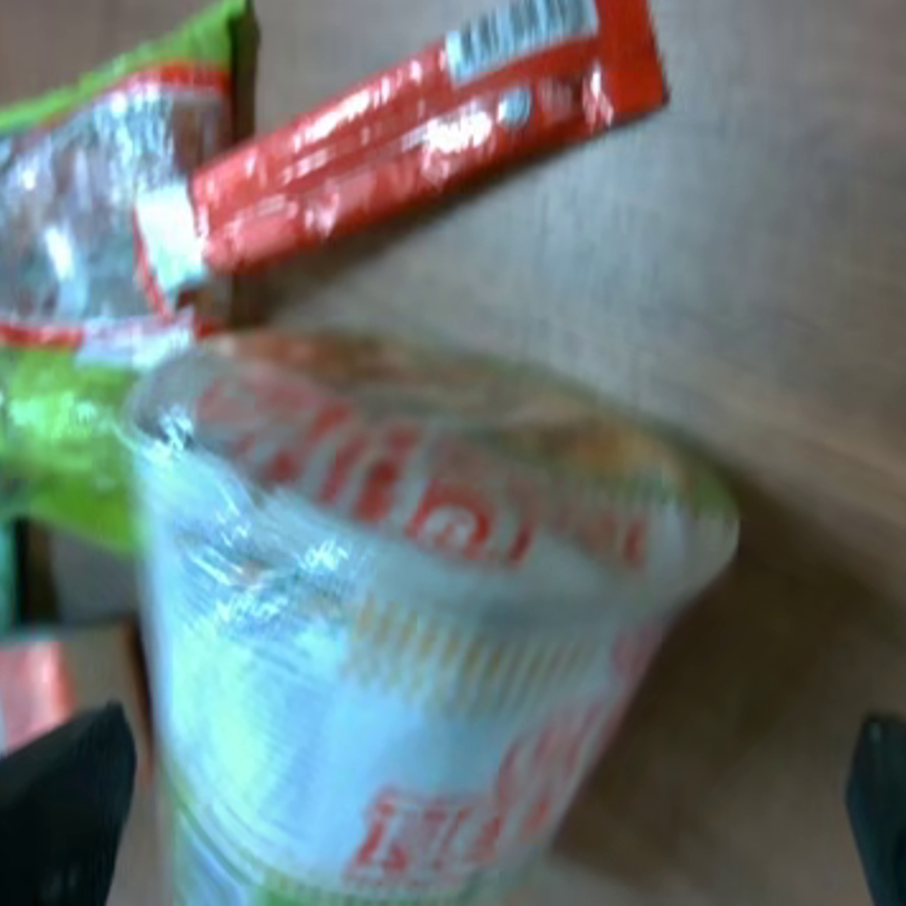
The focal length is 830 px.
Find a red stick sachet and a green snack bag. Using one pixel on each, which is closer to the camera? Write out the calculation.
Red stick sachet: pixel (540, 75), depth ≈ 16.8 cm
Green snack bag: pixel (67, 329), depth ≈ 25.8 cm
Compare the depths: 16.8 < 25.8
Closer: red stick sachet
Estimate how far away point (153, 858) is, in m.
0.29
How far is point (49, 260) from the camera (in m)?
0.27
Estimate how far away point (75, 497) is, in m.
0.26
